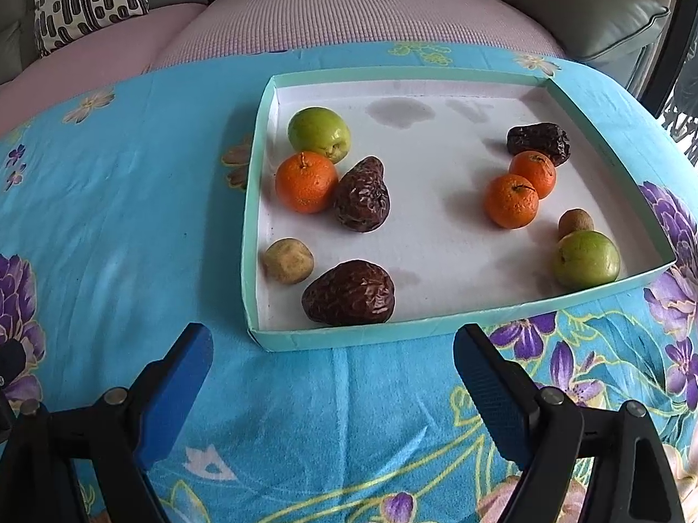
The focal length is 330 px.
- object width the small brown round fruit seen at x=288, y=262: 25 millimeters
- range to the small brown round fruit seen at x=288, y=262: 170 millimeters
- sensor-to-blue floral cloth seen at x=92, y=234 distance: 215 millimeters
